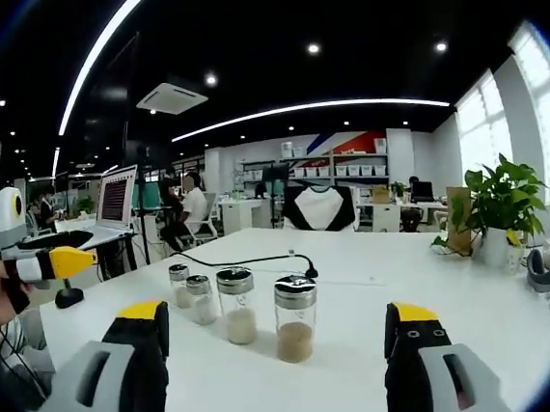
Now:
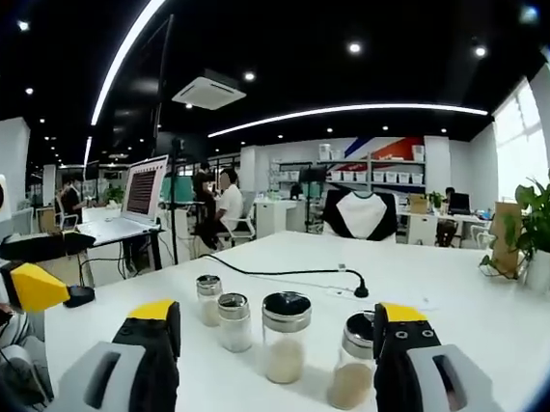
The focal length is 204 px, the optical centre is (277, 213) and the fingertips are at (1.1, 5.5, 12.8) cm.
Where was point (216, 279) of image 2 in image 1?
[185, 267]
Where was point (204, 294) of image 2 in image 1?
[175, 280]
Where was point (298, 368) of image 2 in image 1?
[256, 332]
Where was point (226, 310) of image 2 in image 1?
[192, 286]
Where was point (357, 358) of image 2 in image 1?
[299, 318]
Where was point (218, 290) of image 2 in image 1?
[186, 275]
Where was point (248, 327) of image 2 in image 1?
[214, 304]
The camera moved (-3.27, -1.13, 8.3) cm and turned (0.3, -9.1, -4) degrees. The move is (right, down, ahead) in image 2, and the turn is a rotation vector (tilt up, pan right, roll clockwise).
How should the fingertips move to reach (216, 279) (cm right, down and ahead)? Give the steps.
In image 1: (185, 267)
Lens distortion: small
Without the rotation = (185, 267) rotated by (-0.3, 9.1, 4) degrees = (218, 260)
Parallax in y = 260 - 279 = -19 px
Pixels from centre = 260 - 213 = 47 px
Depth = (focal length × move down - pixels from centre × move ahead) / parallax = (204 × (-1.13) - 47 × 8.3) / (-19) = (-230.52 - 390.1) / (-19) = -620.62 / (-19) = 32.7 cm
Right of the camera ≈ -10.4 cm
Down from the camera ≈ 11.3 cm
From the fingertips = (right, down, depth) - fingertips = (-10.4, 11.3, 32.7) - (1.1, 5.5, 12.8) = (-11.5, 5.8, 19.9) cm
Between the fingers? no
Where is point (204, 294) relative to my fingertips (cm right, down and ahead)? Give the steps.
In image 1: (175, 280)
Lens distortion: significant, but it mostly cancels in the depth
Without the rotation = (175, 280) rotated by (-0.3, 9.1, 4) degrees = (209, 271)
Parallax in y = 271 - 294 = -23 px
Pixels from centre = 271 - 213 = 58 px
Depth = (focal length × move down - pixels from centre × move ahead) / parallax = (204 × (-1.13) - 58 × 8.3) / (-23) = (-230.52 - 481.4) / (-23) = -711.92 / (-23) = 31.0 cm
Right of the camera ≈ -12.4 cm
Down from the camera ≈ 13.8 cm
From the fingertips = (right, down, depth) - fingertips = (-12.4, 13.8, 31.0) - (1.1, 5.5, 12.8) = (-13.5, 8.3, 18.2) cm
Between the fingers? no
